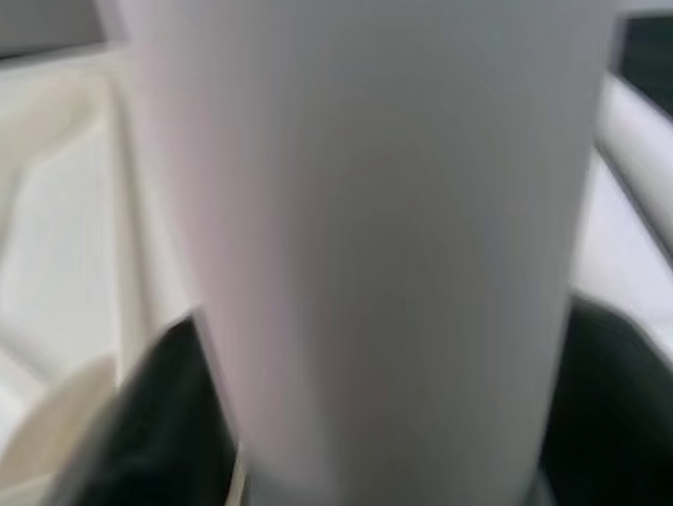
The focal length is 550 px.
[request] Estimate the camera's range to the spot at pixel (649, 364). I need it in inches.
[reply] 2.4 in.
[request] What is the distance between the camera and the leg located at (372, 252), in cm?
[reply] 5.3 cm.
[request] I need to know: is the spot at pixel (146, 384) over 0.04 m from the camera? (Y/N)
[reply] Y.
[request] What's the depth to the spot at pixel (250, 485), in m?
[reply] 0.062 m.
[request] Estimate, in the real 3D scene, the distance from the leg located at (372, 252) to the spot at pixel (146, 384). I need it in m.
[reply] 0.031 m.
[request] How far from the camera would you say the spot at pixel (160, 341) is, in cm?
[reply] 6.8 cm.
